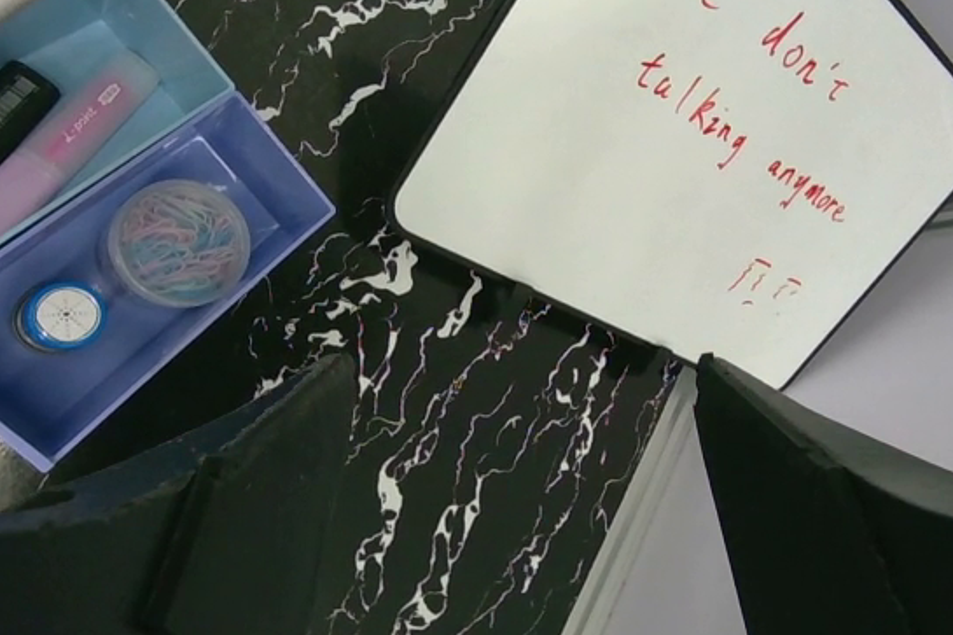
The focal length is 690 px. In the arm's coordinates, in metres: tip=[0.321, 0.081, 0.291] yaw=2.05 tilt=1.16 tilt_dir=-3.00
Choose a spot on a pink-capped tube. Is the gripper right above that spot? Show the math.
Pink-capped tube: pixel (84, 121)
Where the gripper would land: (213, 392)
Error right in the picture ≈ -0.073 m
Error up in the picture ≈ 0.129 m
Picture right, in the arm's axes = (cos(yaw), sin(yaw)) = (cos(2.05), sin(2.05)) = (-0.461, 0.887)
Picture up, in the arm's axes = (-sin(yaw), cos(yaw)) = (-0.887, -0.461)
Move = error right × picture right + error up × picture up = -0.073 × (-0.461, 0.887) + 0.129 × (-0.887, -0.461) = (-0.081, -0.124) m
Target = tip + move = (0.321, 0.081) + (-0.081, -0.124) = (0.240, -0.043) m
Length of the move = √((-0.081)² + (-0.124)²) = 0.148 m
Lined up (within 0.02 m)? 0.148 ≥ 0.02, so no
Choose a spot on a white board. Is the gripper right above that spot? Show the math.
White board: pixel (569, 174)
Where the gripper would land: (213, 392)
Error right in the picture ≈ 0.187 m
Error up in the picture ≈ 0.137 m
Picture right, in the arm's axes = (cos(yaw), sin(yaw)) = (cos(2.05), sin(2.05)) = (-0.461, 0.887)
Picture up, in the arm's axes = (-sin(yaw), cos(yaw)) = (-0.887, -0.461)
Move = error right × picture right + error up × picture up = 0.187 × (-0.461, 0.887) + 0.137 × (-0.887, -0.461) = (-0.208, 0.103) m
Target = tip + move = (0.321, 0.081) + (-0.208, 0.103) = (0.113, 0.184) m
Length of the move = √((-0.208)² + 0.103²) = 0.232 m
Lined up (within 0.02 m)? 0.232 ≥ 0.02, so no
